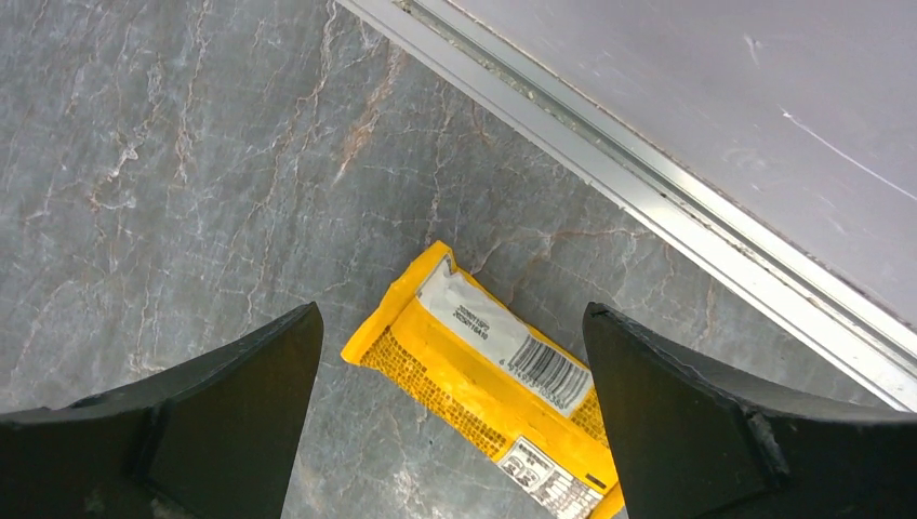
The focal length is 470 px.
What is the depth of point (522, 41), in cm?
21.3
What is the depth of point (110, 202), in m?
0.240
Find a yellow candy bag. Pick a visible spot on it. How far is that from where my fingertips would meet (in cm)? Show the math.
Where the fingertips would meet: pixel (451, 313), depth ~ 15.0 cm
Yellow candy bag: pixel (479, 367), depth ~ 18.4 cm
Ahead = object depth - fingertip depth = 18.4 - 15.0 = 3.4 cm
Right of the fingertips ~ 1.1 cm
Down from the fingertips ~ 2.5 cm
Total distance = sqrt(ahead**2 + right**2 + down**2) = sqrt(3.4**2 + 1.1**2 + 2.5**2) = 4.4 cm
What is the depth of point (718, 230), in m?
0.197
